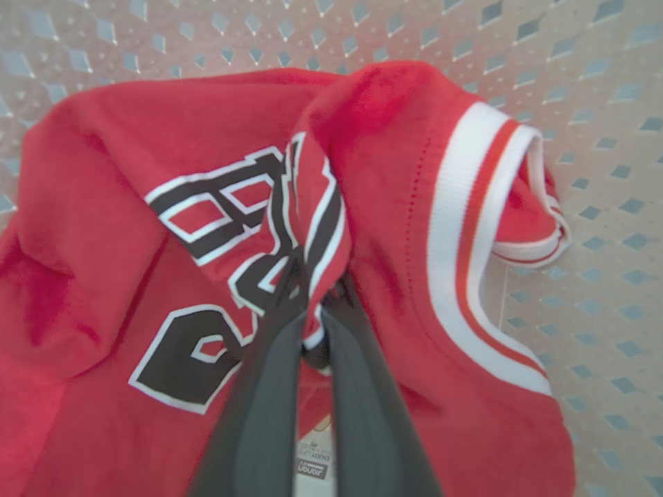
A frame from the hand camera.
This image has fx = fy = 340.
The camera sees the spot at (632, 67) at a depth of 10 cm.
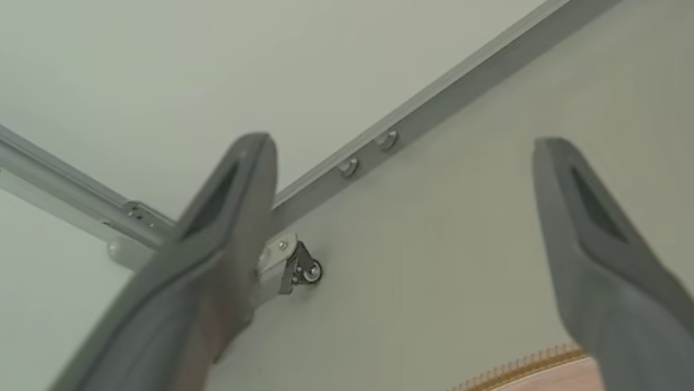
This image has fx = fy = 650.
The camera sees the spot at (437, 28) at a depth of 82 cm.
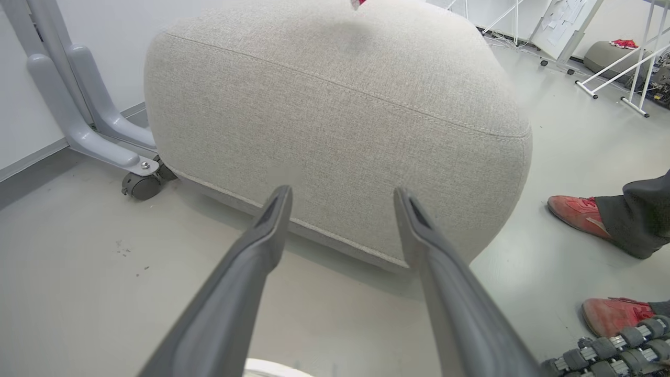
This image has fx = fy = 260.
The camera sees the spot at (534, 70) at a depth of 206 cm.
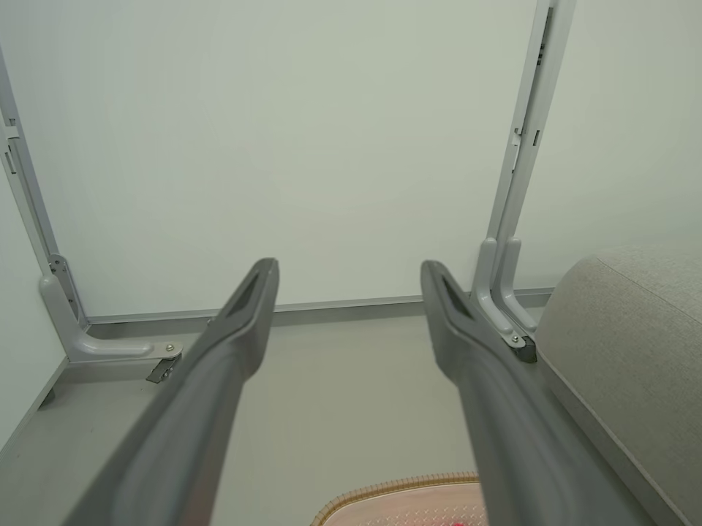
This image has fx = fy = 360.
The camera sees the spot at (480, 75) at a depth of 70 cm.
